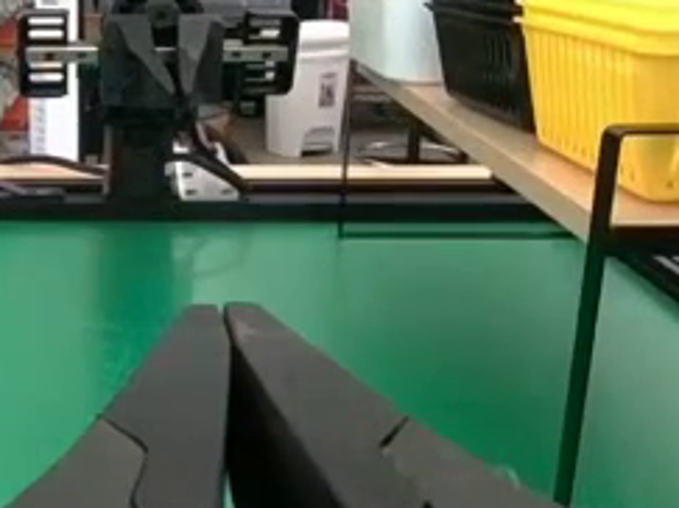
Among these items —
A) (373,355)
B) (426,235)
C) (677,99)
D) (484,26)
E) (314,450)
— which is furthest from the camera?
(426,235)

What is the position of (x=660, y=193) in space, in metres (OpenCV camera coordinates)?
(0.112, -0.023, 0.360)

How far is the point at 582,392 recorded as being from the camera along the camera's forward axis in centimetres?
36.1

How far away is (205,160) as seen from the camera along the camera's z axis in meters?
0.746

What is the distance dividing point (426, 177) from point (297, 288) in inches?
9.74

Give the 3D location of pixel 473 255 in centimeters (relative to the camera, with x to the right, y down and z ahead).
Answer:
(9.4, 0.0, 71.4)

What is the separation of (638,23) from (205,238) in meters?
0.415

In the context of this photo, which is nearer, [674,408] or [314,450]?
[314,450]

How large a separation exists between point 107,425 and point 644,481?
42.1 cm

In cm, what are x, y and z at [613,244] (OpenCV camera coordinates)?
(9.1, -0.4, 34.2)

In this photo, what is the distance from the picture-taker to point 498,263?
69.9cm

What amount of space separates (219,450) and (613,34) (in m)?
0.325

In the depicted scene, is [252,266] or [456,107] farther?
[252,266]

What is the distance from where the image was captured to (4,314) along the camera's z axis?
544 millimetres

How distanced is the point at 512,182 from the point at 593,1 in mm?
83

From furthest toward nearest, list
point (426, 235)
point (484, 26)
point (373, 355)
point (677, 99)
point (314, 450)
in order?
point (426, 235) → point (373, 355) → point (484, 26) → point (677, 99) → point (314, 450)

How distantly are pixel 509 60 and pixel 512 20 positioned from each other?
0.81 inches

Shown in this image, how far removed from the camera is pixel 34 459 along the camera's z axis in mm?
407

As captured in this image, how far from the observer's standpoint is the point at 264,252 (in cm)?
68.4

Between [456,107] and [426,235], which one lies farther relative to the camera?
[426,235]

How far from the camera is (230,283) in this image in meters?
0.622

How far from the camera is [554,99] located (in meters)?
0.417

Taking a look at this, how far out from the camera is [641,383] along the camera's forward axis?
55.1 cm
